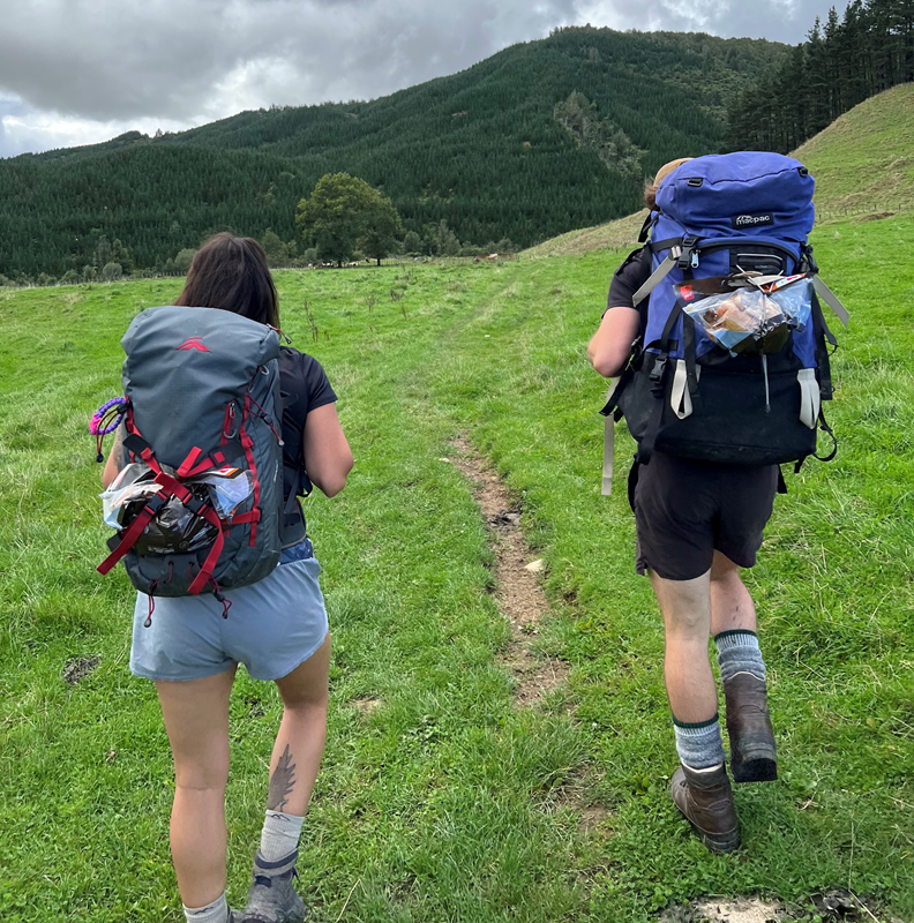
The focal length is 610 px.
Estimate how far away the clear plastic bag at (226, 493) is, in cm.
194.0
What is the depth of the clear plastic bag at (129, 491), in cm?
188.1
